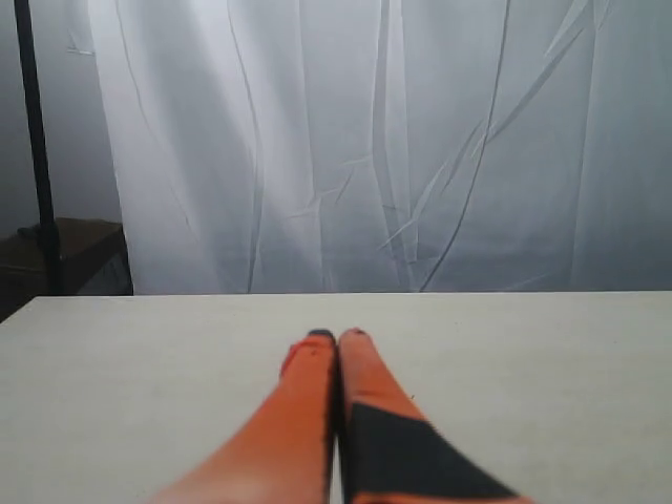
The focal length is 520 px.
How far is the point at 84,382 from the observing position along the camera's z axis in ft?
1.724

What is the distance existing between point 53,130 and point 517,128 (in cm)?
78.2

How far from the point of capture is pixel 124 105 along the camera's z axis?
2.524ft

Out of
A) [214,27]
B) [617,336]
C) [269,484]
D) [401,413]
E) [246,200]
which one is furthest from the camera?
[246,200]

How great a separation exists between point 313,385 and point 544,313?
0.632 metres

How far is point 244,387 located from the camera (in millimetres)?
512

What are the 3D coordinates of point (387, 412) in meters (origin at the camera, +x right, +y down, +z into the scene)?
(0.008, 0.029, 0.081)

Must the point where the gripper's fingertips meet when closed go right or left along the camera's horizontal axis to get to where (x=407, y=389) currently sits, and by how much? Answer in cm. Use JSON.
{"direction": "right", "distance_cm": 7.0}

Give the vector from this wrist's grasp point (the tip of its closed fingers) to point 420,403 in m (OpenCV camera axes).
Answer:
(0.078, 0.131, 0.364)

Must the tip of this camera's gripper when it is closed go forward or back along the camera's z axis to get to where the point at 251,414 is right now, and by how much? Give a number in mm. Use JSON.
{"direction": "forward", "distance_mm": 355}

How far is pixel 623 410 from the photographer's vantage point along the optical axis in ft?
1.549

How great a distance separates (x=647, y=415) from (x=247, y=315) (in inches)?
17.34

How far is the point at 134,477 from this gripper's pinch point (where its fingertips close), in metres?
0.362

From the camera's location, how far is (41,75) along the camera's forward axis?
87.4 cm

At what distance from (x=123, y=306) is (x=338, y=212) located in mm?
345

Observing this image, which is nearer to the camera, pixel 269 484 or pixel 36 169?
pixel 269 484

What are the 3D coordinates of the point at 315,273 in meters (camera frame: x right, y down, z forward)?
(-0.032, 0.075, 0.857)

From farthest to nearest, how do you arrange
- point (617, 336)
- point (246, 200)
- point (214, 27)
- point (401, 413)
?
point (246, 200) > point (214, 27) > point (617, 336) > point (401, 413)

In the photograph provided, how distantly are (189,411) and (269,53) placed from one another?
0.509 meters

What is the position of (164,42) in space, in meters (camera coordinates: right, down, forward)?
(-0.245, -0.267, 0.749)

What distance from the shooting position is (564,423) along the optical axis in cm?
45.5

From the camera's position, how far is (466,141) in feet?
2.615

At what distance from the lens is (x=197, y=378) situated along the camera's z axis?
1.734ft

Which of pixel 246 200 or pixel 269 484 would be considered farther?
pixel 246 200

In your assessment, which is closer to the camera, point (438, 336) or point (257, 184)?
point (438, 336)

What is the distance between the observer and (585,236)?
0.829m

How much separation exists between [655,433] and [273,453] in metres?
0.487
